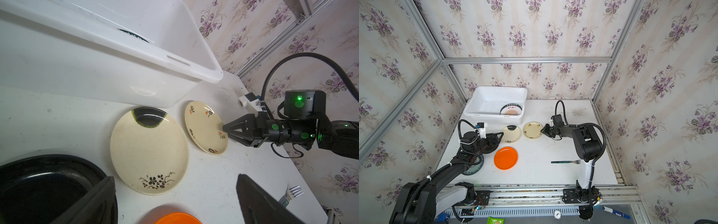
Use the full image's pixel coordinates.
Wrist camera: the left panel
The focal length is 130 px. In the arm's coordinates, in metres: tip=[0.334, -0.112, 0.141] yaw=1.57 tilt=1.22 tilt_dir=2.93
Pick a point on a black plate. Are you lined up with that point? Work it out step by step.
Black plate: at (38, 180)
Spot straight below the gripper: (130, 203)
Error right in the picture ≈ -0.108 m
Error up in the picture ≈ 0.014 m
Picture right, in the arm's axes = (cos(yaw), sin(yaw)) = (cos(1.57), sin(1.57)) = (0.001, 1.000)
Picture up, in the arm's axes = (-sin(yaw), cos(yaw)) = (-1.000, 0.001)
Move = error right * picture right + error up * picture up = -0.108 * (0.001, 1.000) + 0.014 * (-1.000, 0.001) = (-0.014, -0.108) m
Goal = tip + move = (0.334, -0.112) + (-0.014, -0.108) = (0.320, -0.220) m
Length of the move = sqrt((-0.014)^2 + (-0.108)^2) = 0.109 m
Lined up (within 0.02 m)? 0.109 >= 0.02, so no
